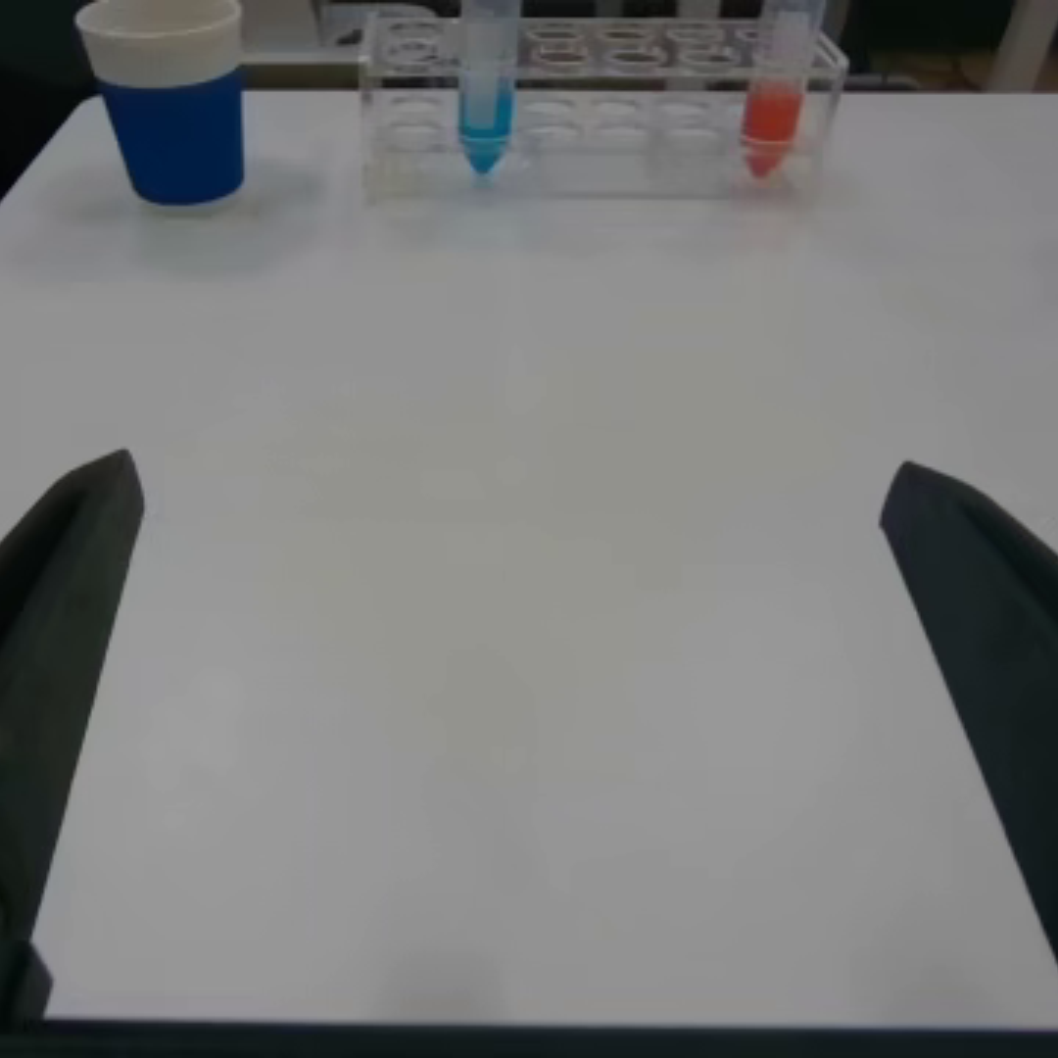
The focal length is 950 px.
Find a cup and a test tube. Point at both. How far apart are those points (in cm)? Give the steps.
Cup: at (163, 45), depth ~ 42.9 cm
Test tube: at (771, 119), depth ~ 47.9 cm
Difference in the image plane ~ 29.5 cm
Depth difference = 47.9 - 42.9 = 5.0 cm
Total distance = sqrt(difference in the image plane**2 + depth difference**2) = sqrt(29.5**2 + 5.0**2) = 29.9 cm
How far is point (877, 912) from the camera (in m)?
0.228
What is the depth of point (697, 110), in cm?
51.2
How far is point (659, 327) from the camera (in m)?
0.416
